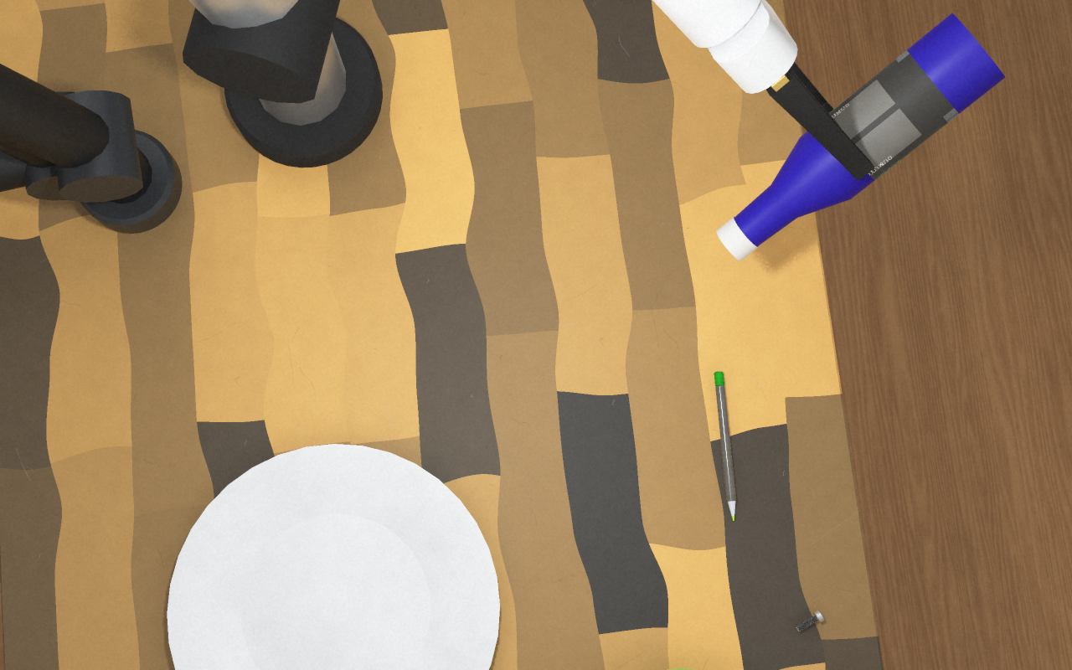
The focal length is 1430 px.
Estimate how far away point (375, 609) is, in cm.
114.8
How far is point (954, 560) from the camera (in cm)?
191.0
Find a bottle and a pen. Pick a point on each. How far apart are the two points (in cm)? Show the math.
Bottle: at (874, 129), depth: about 102.9 cm
Pen: at (725, 441), depth: about 116.9 cm
Offset in the image plane: about 25.1 cm
Depth offset = 116.9 - 102.9 = 14.0 cm
Total distance = sqrt(offset in the image plane^2 + depth offset^2) = sqrt(25.1^2 + 14.0^2) = 28.7 cm
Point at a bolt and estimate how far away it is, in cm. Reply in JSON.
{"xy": [811, 621], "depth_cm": 114.5}
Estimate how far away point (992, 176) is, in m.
2.01
